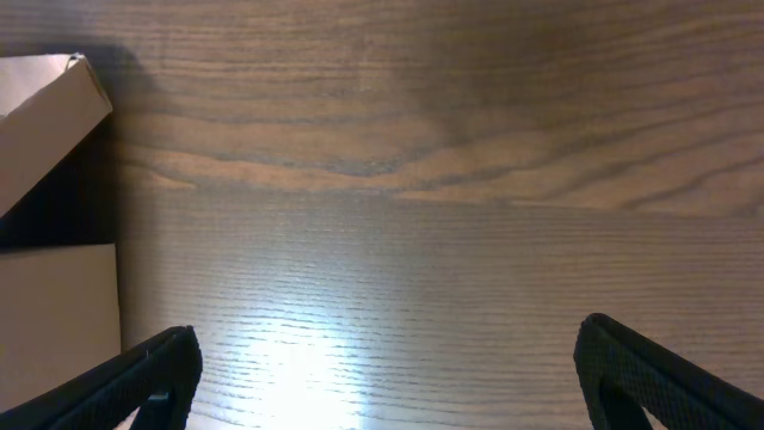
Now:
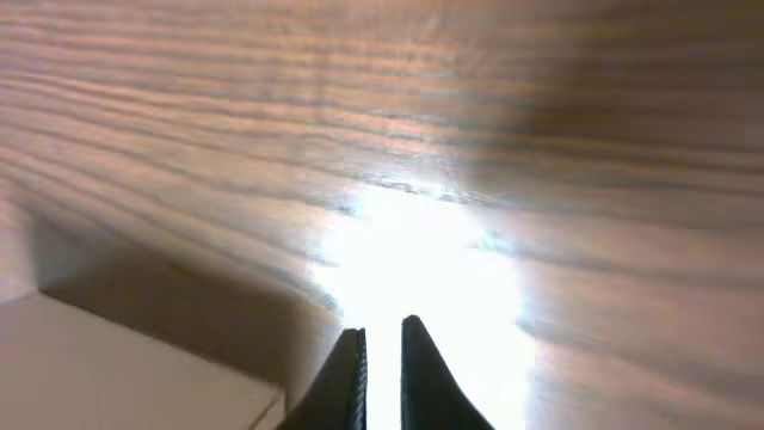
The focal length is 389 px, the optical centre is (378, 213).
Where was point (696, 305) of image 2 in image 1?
[343, 134]
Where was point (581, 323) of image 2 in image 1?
[299, 156]
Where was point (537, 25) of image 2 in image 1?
[261, 17]
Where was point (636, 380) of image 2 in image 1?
[329, 182]
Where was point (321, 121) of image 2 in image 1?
[164, 66]
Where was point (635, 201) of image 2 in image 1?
[310, 88]
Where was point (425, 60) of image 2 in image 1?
[215, 33]
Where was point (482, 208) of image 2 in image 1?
[247, 102]
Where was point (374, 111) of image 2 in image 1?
[191, 59]
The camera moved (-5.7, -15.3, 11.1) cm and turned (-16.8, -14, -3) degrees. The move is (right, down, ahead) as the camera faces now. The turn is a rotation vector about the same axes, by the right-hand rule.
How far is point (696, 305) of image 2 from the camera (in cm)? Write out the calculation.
Match in image 1: (343, 134)
Lens distortion: small
Without the rotation = (343, 134) rotated by (16.8, 14, 3) degrees = (449, 2)
Disparity in y = 2 - 305 = -303 px
Pixels from centre = 2 - 213 = -211 px
Depth = (focal length × move down - pixels from centre × move ahead) / disparity = (389 × (-15.3) - (-211) × 11.1) / (-303) = (-5951.7 - (-2342.1)) / (-303) = -3609.6 / (-303) = 11.9 cm
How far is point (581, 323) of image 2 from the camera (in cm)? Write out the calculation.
Match in image 1: (299, 156)
Lens distortion: small
Without the rotation = (299, 156) rotated by (16.8, 14, 3) degrees = (399, 30)
Disparity in y = 30 - 323 = -293 px
Pixels from centre = 30 - 213 = -183 px
Depth = (focal length × move down - pixels from centre × move ahead) / disparity = (389 × (-15.3) - (-183) × 11.1) / (-293) = (-5951.7 - (-2031.3)) / (-293) = -3920.4 / (-293) = 13.4 cm
